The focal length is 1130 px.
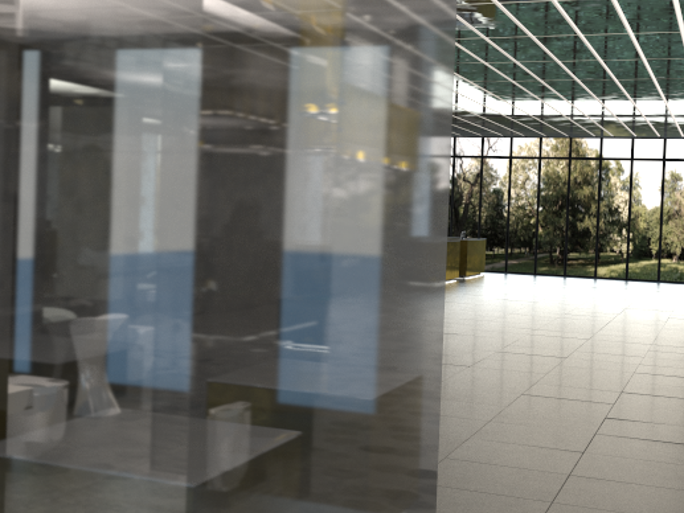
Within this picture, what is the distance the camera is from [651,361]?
21.1m

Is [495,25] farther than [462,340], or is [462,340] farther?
[462,340]

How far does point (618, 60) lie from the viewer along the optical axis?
25.2m

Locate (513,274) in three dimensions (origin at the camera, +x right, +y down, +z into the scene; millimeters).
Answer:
(7222, 737, 50038)

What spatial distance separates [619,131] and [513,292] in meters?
11.0

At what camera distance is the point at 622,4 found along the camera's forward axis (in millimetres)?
18720

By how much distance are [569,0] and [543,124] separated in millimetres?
25163

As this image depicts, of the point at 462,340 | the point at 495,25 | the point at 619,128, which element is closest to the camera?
the point at 495,25

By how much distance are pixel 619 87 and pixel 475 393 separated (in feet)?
54.2

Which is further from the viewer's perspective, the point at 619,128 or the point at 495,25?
the point at 619,128

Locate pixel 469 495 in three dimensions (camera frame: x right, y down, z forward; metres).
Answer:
(1.09, 2.11, 10.32)

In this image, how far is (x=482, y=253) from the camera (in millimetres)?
47855

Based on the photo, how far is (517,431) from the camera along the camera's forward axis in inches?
532

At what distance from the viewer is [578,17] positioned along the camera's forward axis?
20.0m

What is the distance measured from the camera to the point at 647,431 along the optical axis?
46.1 feet

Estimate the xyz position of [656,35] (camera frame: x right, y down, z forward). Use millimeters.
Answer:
(5699, -4072, 21744)

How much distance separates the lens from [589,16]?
19.8 metres

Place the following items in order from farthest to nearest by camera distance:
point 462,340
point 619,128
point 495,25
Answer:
point 619,128, point 462,340, point 495,25

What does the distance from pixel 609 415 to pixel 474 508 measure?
560cm

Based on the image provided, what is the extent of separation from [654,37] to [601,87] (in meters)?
8.60

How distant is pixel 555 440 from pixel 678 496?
92.3 inches

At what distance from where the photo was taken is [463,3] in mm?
18736
